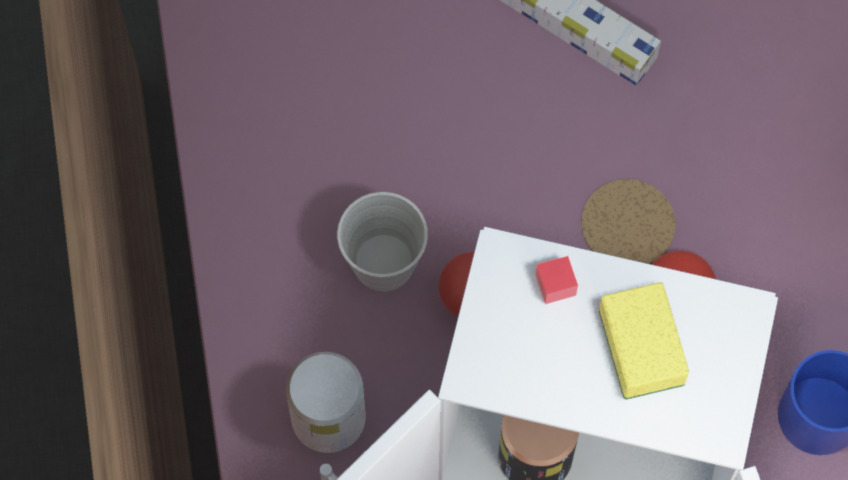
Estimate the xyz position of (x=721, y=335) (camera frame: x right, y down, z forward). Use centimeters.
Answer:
(26.1, 8.4, 208.6)

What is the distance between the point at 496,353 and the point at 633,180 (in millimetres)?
440

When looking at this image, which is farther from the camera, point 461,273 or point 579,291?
point 461,273

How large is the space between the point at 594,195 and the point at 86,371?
61.6cm

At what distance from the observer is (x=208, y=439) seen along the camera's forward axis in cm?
320.4

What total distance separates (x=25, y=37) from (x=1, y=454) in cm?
61.6

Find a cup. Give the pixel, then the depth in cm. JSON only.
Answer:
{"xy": [382, 239], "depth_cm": 243.8}

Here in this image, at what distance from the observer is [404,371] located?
7.854ft

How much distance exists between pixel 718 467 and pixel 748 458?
8.0 centimetres

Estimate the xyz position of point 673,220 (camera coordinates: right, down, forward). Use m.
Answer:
(0.257, -0.020, 2.445)

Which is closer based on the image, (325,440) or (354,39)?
(325,440)

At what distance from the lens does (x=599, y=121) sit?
2.487m

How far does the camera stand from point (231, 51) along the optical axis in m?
2.514

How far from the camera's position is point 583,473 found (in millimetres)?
2353

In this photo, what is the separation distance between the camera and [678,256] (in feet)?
7.776

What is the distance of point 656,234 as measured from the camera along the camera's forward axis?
2.440 m

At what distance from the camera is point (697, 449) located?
205.1 cm

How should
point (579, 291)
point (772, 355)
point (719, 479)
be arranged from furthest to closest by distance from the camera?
point (772, 355) > point (719, 479) > point (579, 291)
